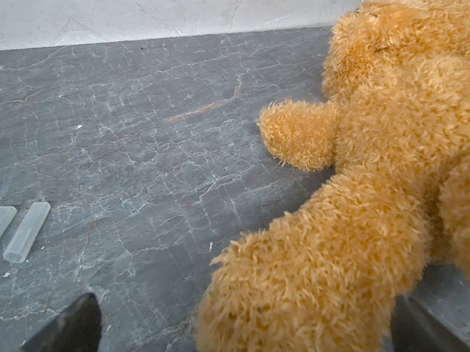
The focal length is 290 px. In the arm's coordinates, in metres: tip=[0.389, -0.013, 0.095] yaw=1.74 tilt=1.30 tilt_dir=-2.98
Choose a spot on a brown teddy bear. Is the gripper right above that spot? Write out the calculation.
Brown teddy bear: pixel (436, 131)
Going straight down, the gripper lands at: (250, 326)
Offset right in the image ≈ 0.102 m
Offset up in the image ≈ 0.087 m
Image right, in the arm's axes = (cos(yaw), sin(yaw)) = (cos(1.74), sin(1.74)) = (-0.168, 0.986)
Image up, in the arm's axes = (-sin(yaw), cos(yaw)) = (-0.986, -0.168)
Move = offset right × image right + offset up × image up = 0.102 × (-0.168, 0.986) + 0.087 × (-0.986, -0.168) = (-0.103, 0.086) m
New position = tip + move = (0.389, -0.013) + (-0.103, 0.086) = (0.286, 0.073) m
Length of the move = √((-0.103)² + 0.086²) = 0.134 m
Lined up (within 0.02 m)? 0.134 ≥ 0.02, so no
